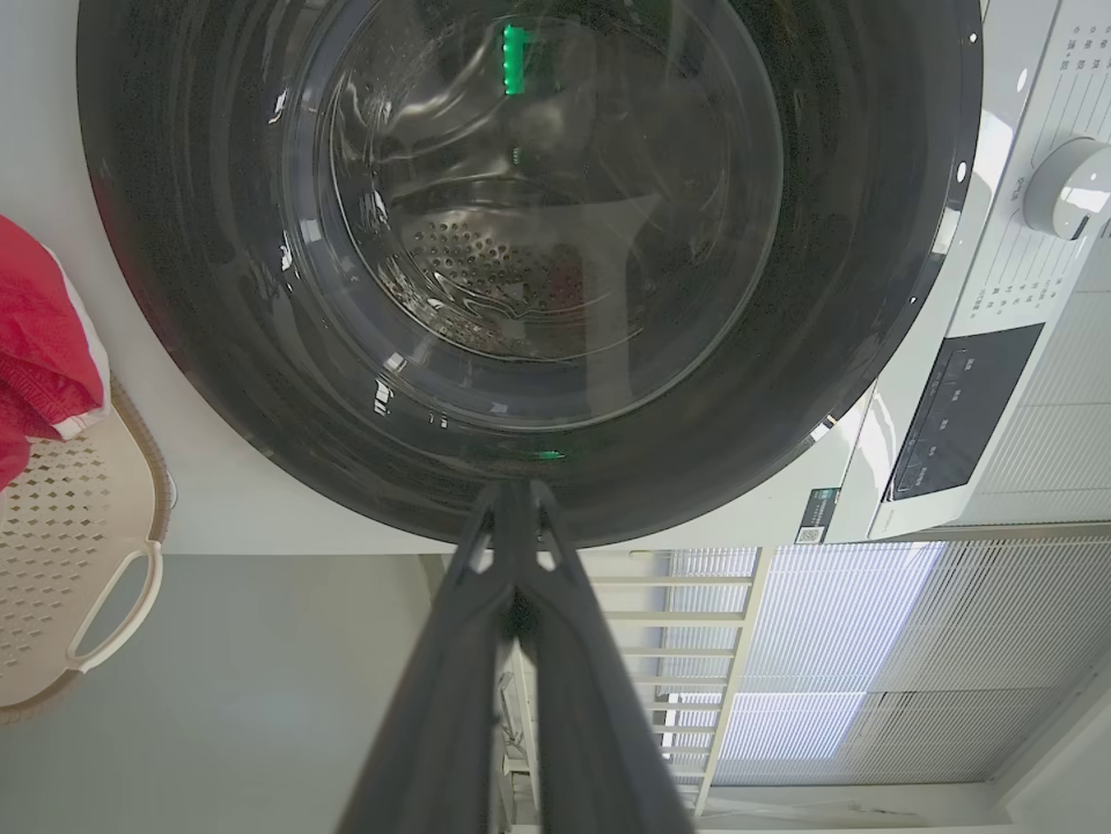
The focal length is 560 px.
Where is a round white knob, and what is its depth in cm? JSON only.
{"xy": [1082, 177], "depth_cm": 30.4}
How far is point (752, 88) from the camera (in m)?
0.296
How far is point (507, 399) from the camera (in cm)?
41.1
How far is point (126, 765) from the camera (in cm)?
55.8
